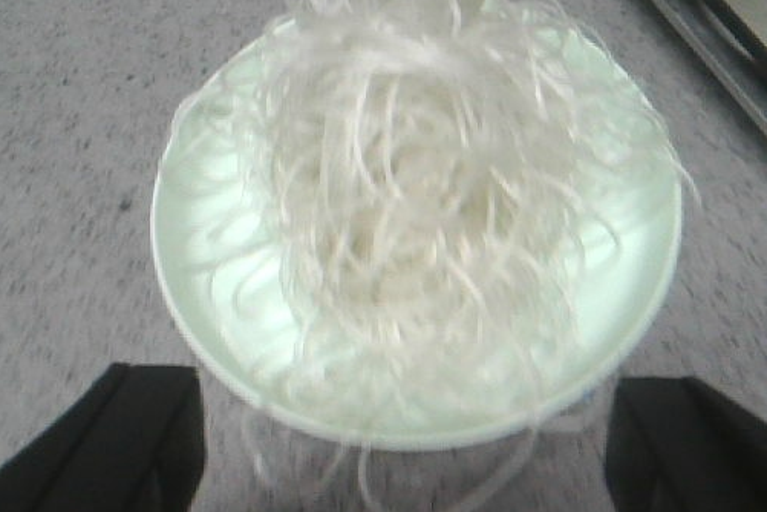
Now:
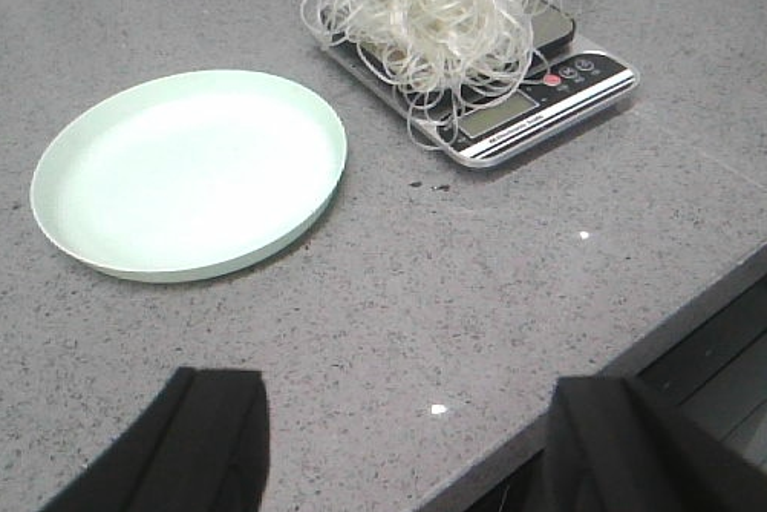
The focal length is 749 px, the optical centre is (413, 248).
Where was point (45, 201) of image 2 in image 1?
[166, 230]
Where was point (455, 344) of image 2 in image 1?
out of view
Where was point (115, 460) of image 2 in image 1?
on the gripper
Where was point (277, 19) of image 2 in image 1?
out of view
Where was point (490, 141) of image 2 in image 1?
out of view
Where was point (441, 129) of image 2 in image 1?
out of view
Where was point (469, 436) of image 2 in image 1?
out of view
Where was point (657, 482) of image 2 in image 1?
on the gripper
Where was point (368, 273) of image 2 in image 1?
hidden
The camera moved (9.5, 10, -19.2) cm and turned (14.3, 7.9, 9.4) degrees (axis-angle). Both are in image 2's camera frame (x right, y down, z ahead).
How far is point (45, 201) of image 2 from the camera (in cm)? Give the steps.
In image 1: (166, 230)
Lens distortion: small
Corrected for the turn = (166, 230) rotated by (-14.3, -7.9, -9.4) degrees = (51, 478)
Disparity in y = 478 - 201 = 277 px
Pixels from centre = 478 - 248 = 230 px
Depth = (focal length * move down - pixels from centre * move ahead) / disparity = (749 * 10 - 230 * (-19.2)) / 277 = (7490 - (-4416)) / 277 = 11906 / 277 = 43.0 cm
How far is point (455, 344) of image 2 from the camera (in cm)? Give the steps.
In image 1: out of view, so can't triangulate
Depth ~ 37.3 cm
